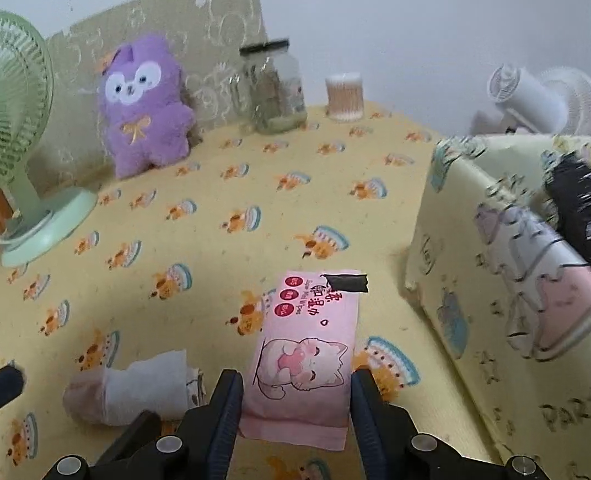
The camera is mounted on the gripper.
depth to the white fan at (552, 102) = 47.6 centimeters
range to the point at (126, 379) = 15.3 centimeters
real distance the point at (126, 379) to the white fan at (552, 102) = 74.9 centimeters
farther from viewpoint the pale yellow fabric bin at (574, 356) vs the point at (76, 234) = The point at (76, 234)
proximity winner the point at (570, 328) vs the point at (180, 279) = The point at (570, 328)
